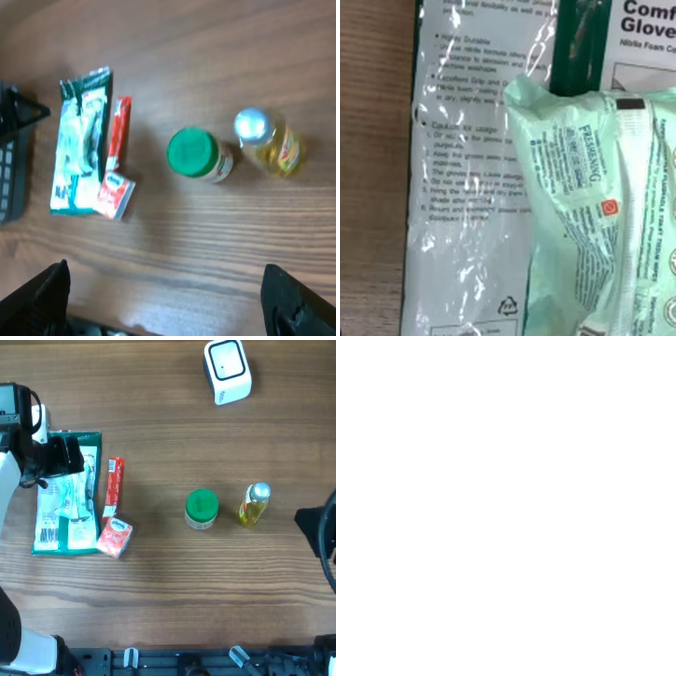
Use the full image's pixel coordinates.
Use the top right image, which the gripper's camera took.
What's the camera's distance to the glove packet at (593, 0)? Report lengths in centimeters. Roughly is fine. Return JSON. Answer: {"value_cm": 19}
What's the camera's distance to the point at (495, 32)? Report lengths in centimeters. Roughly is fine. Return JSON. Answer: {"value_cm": 20}
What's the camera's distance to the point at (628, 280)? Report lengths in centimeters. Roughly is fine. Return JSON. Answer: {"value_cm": 18}
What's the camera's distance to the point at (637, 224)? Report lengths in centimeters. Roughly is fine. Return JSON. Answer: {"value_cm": 18}
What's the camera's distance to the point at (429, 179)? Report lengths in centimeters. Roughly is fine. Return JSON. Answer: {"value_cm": 21}
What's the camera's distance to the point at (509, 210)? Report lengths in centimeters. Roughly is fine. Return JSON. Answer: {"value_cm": 21}
